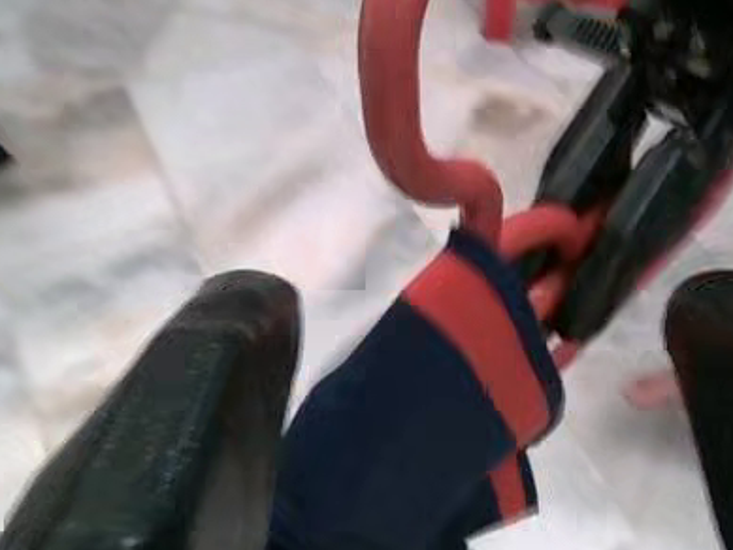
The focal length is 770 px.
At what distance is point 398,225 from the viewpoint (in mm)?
1126

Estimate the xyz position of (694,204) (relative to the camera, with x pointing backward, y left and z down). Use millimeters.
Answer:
(-211, -94, -20)

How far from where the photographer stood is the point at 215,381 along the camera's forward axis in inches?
2.69

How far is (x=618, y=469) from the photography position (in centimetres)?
90.0

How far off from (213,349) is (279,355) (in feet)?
0.050

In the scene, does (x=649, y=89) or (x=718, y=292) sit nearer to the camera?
(x=718, y=292)

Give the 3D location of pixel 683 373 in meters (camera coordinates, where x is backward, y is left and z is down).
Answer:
(-0.099, -0.042, 0.013)

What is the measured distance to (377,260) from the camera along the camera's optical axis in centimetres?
109.7

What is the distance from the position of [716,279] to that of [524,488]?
0.605 ft

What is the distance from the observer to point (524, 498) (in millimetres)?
265

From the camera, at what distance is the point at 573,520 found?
0.883 meters

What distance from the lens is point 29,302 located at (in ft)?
3.821

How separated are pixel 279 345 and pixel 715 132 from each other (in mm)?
168

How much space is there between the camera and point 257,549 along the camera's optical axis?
0.265ft

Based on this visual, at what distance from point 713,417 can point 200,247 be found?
1113 mm

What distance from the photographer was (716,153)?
0.208 m

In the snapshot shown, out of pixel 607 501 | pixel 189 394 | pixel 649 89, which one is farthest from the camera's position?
pixel 607 501

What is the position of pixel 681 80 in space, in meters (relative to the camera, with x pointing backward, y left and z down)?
(-0.211, -0.090, -0.056)

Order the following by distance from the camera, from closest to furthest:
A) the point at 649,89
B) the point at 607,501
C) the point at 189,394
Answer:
the point at 189,394, the point at 649,89, the point at 607,501

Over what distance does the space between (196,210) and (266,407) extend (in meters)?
1.161

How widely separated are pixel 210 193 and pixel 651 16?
3.505 ft

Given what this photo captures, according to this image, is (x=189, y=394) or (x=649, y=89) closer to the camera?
(x=189, y=394)
